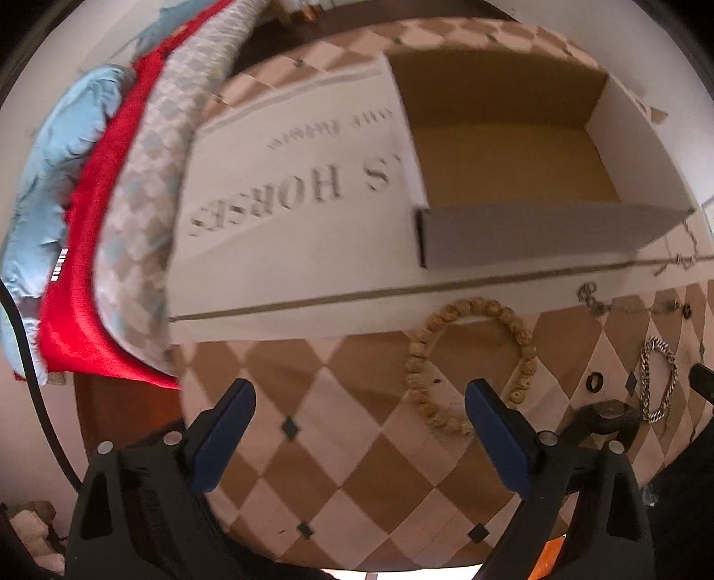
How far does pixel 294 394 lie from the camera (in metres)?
0.163

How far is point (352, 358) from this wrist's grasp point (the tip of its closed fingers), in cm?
2.9

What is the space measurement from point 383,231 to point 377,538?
0.206 meters

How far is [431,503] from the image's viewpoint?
13.2cm

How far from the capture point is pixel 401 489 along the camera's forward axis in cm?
13.8

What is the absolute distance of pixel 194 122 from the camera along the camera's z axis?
0.306 meters

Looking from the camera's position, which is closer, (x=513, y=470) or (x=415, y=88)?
(x=513, y=470)

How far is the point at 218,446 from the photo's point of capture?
71mm

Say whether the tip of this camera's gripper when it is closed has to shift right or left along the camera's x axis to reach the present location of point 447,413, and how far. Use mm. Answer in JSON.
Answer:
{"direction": "right", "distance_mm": 50}

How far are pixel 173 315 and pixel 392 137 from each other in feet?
0.766

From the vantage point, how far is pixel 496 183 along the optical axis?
6.05 inches

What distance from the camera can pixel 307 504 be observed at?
5.83 inches

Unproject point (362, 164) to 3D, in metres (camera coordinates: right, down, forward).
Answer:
(0.002, -0.101, 0.181)

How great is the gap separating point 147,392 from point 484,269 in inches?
44.85

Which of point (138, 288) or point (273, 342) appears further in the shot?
point (138, 288)

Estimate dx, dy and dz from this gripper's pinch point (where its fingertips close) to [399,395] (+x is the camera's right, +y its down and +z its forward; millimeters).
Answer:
(23, 18, 18)

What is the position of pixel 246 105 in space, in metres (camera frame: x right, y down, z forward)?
(-0.130, -0.228, 0.234)

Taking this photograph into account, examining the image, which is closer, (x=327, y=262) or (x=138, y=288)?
(x=327, y=262)

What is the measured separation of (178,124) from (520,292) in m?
0.485

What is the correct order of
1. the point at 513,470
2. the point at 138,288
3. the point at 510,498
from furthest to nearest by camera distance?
the point at 138,288 > the point at 510,498 > the point at 513,470

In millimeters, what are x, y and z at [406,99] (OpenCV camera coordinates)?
(32, -139, 148)

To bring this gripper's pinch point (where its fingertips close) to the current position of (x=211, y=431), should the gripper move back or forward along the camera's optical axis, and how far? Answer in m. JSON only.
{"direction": "back", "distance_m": 0.061}

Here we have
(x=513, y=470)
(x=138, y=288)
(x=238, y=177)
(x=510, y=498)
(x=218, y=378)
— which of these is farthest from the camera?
(x=138, y=288)

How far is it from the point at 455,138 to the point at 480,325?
13.5 cm

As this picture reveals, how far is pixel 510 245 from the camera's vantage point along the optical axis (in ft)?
0.398

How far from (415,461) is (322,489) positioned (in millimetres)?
64

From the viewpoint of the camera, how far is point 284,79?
229mm
